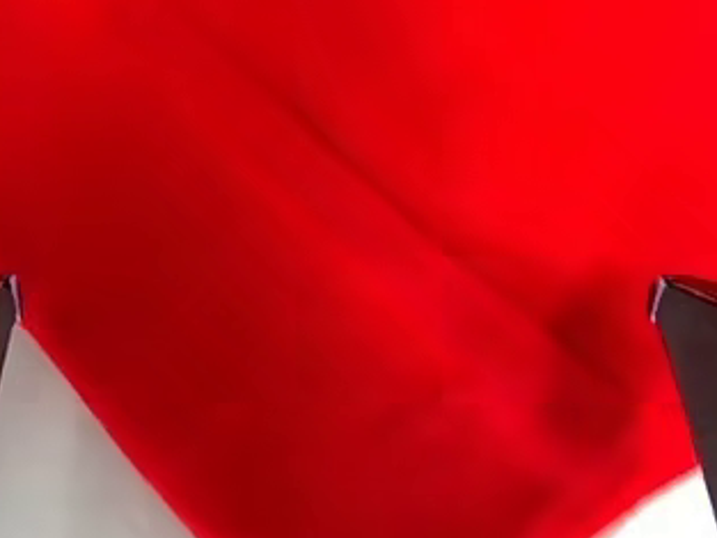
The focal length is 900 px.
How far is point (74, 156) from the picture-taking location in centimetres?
10.8

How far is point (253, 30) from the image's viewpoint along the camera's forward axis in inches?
4.37

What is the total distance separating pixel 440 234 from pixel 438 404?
0.064 ft

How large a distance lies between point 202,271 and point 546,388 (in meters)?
0.04

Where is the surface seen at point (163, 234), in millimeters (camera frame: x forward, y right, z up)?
(106, -23, 4)

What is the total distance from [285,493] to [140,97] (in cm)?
5.0

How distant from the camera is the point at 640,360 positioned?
0.11 m

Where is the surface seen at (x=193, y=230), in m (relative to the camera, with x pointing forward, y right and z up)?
(0.106, -0.019, 0.005)

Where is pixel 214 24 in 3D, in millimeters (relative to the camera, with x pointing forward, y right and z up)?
(111, -18, 31)

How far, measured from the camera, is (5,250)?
0.11 m

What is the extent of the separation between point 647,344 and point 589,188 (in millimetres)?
19

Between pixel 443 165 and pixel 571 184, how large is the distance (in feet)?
0.05

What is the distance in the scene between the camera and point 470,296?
0.345ft

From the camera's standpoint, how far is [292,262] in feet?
0.34

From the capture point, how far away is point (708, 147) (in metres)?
0.11

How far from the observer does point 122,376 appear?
0.348 feet

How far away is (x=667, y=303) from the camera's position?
0.10 m
